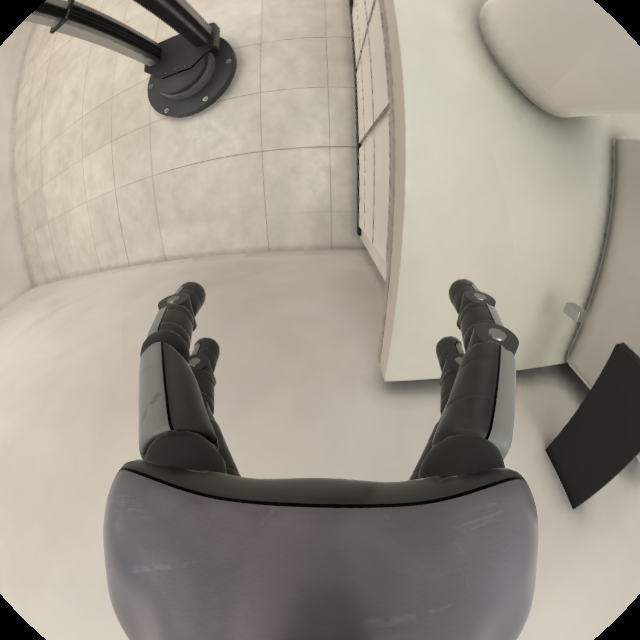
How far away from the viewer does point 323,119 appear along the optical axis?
85.4cm

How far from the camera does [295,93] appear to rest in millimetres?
789

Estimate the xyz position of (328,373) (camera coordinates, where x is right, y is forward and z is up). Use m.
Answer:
(0.014, 0.424, -0.091)

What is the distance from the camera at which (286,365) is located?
1.458 ft

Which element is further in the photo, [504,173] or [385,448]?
[385,448]

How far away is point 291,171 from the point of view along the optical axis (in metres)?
0.98

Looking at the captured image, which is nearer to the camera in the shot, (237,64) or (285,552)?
(285,552)

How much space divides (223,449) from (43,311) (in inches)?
59.56

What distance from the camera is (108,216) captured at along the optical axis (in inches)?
41.11

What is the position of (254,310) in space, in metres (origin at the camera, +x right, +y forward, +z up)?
(-0.167, 0.634, 0.024)

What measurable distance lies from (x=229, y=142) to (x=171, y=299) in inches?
46.31

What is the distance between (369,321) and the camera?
57.1cm

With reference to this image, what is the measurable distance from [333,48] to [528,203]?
1162 millimetres

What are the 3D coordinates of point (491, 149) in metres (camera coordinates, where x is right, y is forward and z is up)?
(0.192, 0.193, 0.191)

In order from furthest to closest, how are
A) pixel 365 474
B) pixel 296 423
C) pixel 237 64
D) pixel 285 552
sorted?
pixel 237 64
pixel 296 423
pixel 365 474
pixel 285 552

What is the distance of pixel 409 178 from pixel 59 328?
112.0 cm

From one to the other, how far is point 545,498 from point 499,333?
1.089 feet

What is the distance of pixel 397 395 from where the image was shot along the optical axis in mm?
371

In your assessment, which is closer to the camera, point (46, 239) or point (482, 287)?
point (482, 287)

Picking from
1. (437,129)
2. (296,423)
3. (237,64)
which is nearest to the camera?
(437,129)

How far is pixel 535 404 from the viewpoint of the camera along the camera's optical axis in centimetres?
30.9

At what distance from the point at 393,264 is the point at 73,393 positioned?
0.65 meters

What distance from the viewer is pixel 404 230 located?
0.25 m
